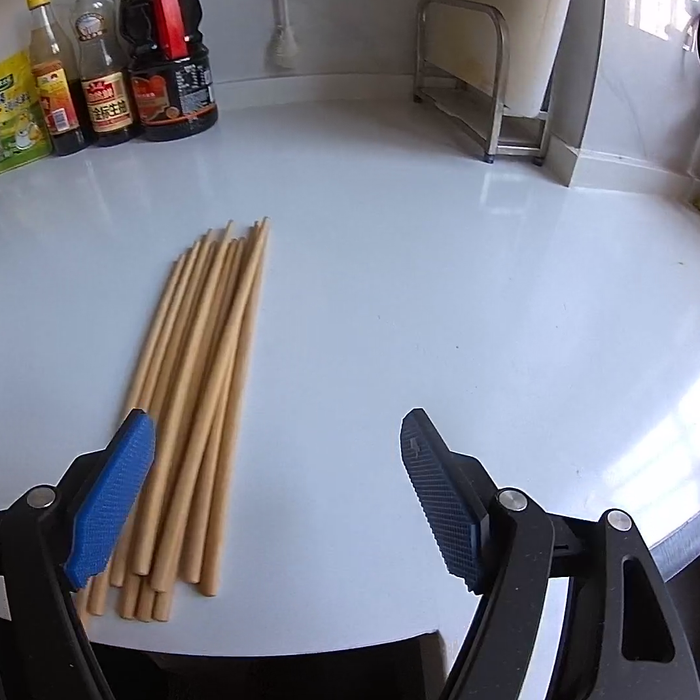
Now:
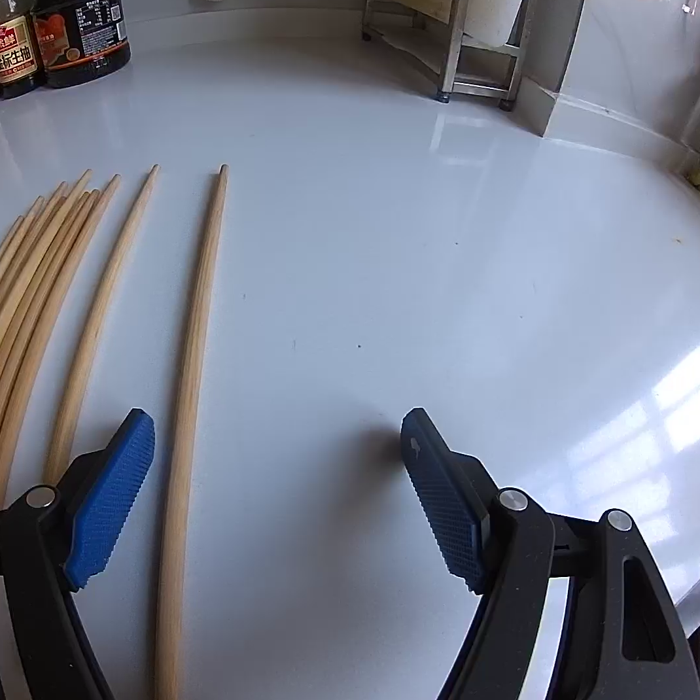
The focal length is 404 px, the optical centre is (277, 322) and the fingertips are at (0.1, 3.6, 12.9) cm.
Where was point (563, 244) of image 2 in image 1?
[585, 273]
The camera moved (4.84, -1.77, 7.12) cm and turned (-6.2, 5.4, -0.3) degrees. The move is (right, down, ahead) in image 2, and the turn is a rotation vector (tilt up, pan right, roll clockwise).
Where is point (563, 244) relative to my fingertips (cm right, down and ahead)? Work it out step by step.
Match in image 1: (585, 273)
Lens distortion: too large to triangulate
Estimated depth ~ 17.8 cm
Right of the camera ~ 15.7 cm
Down from the camera ~ -4.3 cm
From the fingertips = (right, down, depth) - fingertips = (15.7, -4.3, 17.8) - (0.1, 3.6, 12.9) = (15.6, -7.9, 4.9) cm
Between the fingers? no
